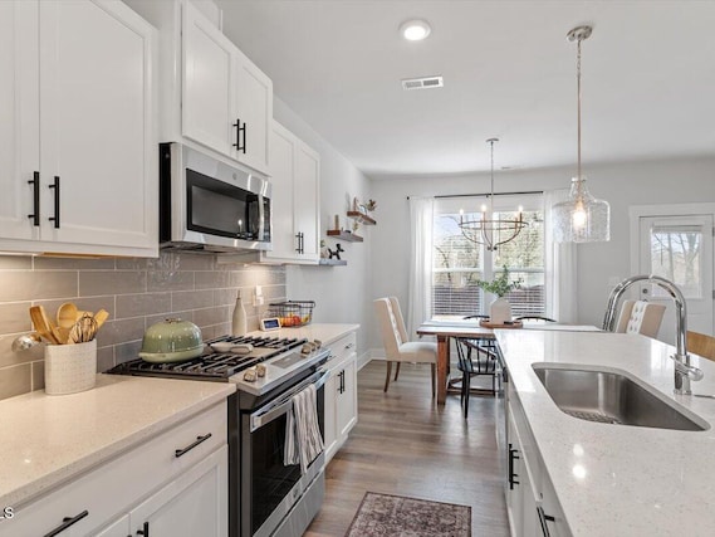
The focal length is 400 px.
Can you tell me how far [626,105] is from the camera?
3249 millimetres

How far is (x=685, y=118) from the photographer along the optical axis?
11.6 feet

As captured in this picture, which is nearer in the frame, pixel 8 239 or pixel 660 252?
pixel 8 239

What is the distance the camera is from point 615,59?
256cm

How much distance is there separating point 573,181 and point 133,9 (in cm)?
247

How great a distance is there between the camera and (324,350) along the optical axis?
2.28 meters

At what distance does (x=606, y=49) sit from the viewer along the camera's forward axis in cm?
244

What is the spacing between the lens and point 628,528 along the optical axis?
0.62 m

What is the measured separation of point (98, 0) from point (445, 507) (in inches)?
107

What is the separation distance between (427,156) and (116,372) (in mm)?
4021

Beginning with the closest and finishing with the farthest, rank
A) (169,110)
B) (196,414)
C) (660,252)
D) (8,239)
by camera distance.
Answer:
(8,239)
(196,414)
(169,110)
(660,252)

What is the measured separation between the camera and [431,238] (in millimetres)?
5743

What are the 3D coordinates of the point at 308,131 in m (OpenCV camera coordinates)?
(-0.46, -1.32, 3.92)

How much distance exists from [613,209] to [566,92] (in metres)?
2.67

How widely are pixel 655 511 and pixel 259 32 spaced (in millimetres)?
2692

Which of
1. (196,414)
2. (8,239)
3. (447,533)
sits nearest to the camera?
(8,239)

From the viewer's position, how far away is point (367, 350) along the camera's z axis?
18.8ft

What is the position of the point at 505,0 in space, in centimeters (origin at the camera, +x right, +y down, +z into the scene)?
(76, -136, 203)

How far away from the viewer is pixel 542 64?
2657mm

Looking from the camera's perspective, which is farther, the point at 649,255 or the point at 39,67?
the point at 649,255

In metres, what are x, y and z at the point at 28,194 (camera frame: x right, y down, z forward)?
(-0.89, -0.20, 1.14)

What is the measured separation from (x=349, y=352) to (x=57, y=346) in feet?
6.09

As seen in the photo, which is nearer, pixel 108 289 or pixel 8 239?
pixel 8 239
